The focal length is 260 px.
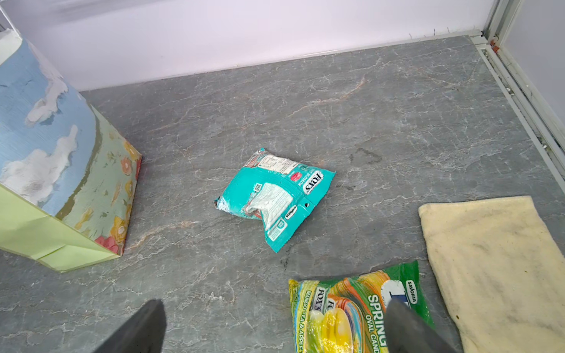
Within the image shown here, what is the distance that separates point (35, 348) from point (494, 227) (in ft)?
2.074

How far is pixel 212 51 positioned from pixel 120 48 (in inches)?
10.14

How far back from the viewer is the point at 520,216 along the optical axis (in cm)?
32.8

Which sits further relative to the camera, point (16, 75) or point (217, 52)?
point (217, 52)

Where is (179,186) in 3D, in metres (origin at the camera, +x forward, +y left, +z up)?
(0.473, 0.191, -0.016)

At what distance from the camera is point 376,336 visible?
10.52 inches

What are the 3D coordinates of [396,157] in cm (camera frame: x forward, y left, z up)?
(41.7, -18.0, 2.9)

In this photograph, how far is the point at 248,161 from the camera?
43.3 centimetres

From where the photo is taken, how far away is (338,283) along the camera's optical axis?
0.309 meters

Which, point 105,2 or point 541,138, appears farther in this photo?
point 105,2

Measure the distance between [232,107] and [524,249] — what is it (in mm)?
519

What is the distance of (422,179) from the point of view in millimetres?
388

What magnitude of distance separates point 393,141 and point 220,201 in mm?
298

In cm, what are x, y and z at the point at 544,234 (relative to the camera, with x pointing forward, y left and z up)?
(31.4, -30.4, -6.3)

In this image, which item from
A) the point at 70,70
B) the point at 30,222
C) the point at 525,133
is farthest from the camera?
the point at 70,70

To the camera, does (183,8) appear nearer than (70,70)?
Yes

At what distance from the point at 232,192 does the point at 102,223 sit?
198 millimetres

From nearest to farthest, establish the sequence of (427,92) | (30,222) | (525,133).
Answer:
(30,222), (525,133), (427,92)

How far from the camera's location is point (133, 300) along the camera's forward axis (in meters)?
0.372

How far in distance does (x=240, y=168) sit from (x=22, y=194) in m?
0.289

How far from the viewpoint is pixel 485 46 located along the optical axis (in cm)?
52.9

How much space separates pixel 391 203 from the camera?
377 millimetres

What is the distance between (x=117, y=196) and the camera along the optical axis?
41.1 cm
